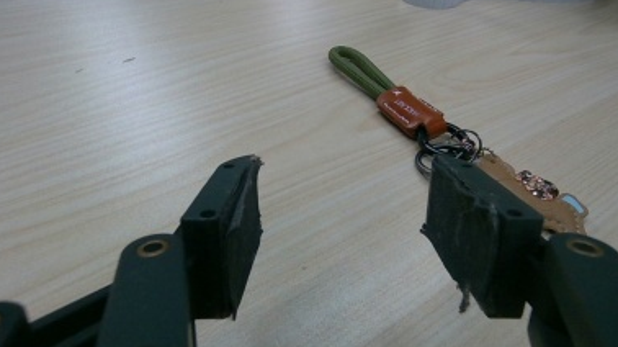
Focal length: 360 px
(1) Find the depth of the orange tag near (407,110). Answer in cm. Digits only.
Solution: 19.3
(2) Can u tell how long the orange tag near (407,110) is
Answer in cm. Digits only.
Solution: 4.1
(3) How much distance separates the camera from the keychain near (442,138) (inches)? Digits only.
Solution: 7.3
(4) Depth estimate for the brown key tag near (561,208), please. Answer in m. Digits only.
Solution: 0.150
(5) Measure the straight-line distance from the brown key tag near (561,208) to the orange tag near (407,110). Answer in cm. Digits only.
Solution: 8.4
